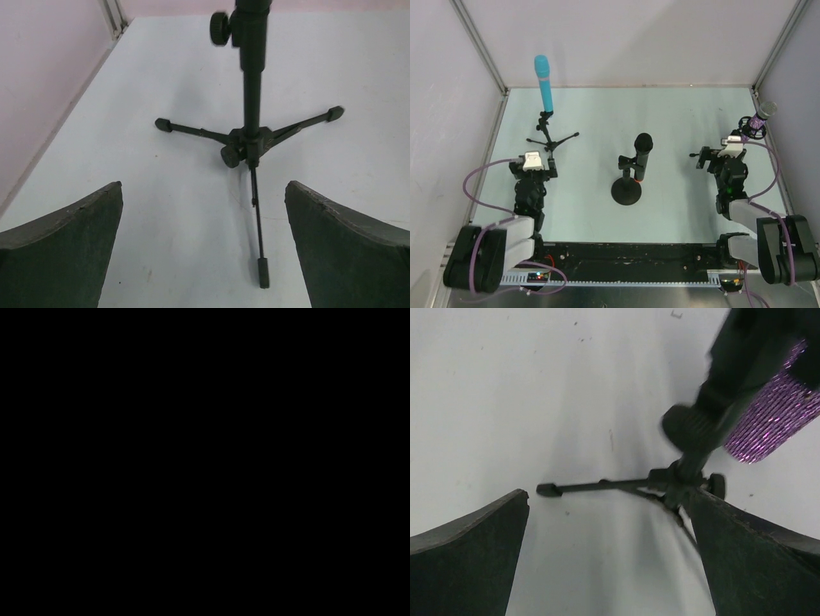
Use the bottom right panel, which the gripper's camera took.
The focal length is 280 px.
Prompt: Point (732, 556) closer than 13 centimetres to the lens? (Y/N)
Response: Y

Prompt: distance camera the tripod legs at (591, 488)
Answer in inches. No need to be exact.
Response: 9 inches

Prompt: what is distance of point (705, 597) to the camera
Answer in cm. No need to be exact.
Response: 21 centimetres

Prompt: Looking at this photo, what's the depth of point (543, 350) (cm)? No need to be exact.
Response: 33 centimetres

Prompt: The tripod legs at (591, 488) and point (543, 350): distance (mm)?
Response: 201 millimetres

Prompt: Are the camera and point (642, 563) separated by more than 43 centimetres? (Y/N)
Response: N

